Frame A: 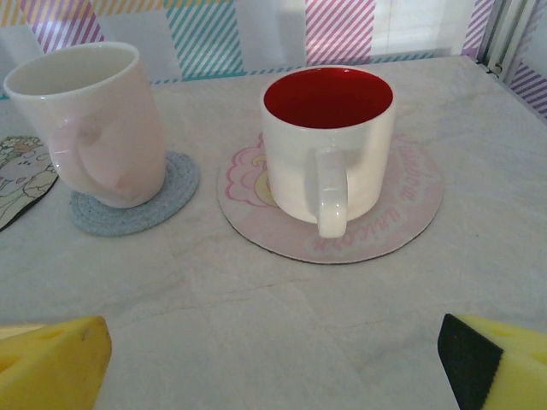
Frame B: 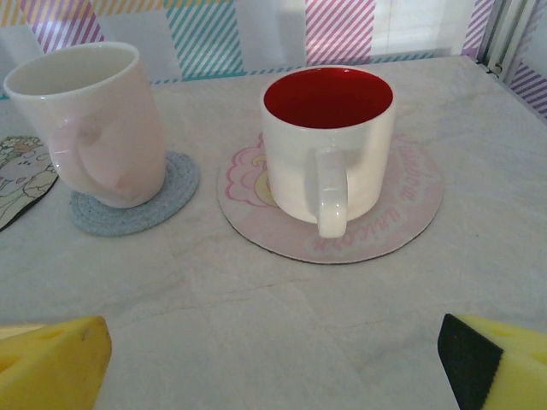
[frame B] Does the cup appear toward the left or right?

Left.

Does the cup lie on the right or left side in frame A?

Left.

